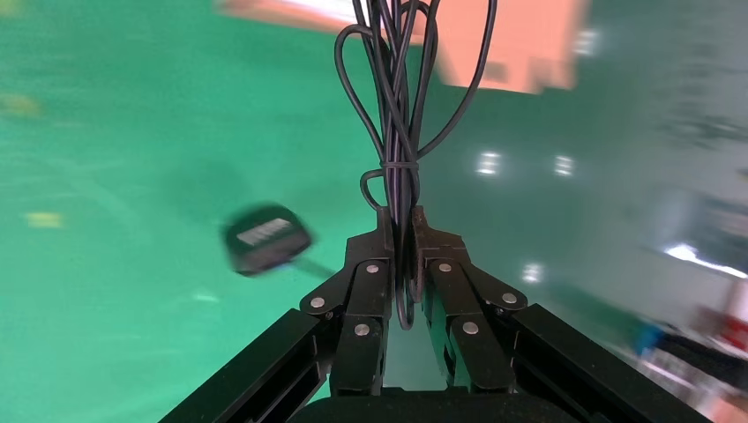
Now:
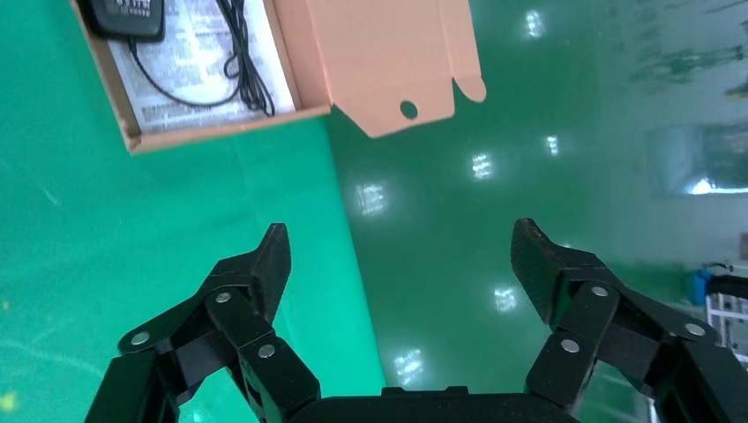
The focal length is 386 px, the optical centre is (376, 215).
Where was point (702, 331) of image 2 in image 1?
on the gripper
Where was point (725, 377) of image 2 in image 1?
on the gripper
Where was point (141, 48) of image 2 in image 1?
out of view
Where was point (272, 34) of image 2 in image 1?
out of view
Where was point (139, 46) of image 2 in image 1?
out of view
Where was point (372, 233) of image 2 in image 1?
hidden
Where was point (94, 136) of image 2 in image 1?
out of view
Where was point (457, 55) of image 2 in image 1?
[542, 33]
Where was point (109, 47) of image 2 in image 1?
out of view
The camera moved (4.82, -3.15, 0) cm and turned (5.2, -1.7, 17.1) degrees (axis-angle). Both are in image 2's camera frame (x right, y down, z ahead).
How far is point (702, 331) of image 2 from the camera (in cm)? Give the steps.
Match in image 1: it moves with the camera, so can't triangulate
Depth ≈ 9.1 cm
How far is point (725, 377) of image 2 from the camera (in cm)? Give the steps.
Match in image 1: it moves with the camera, so can't triangulate
Depth ≈ 7.8 cm
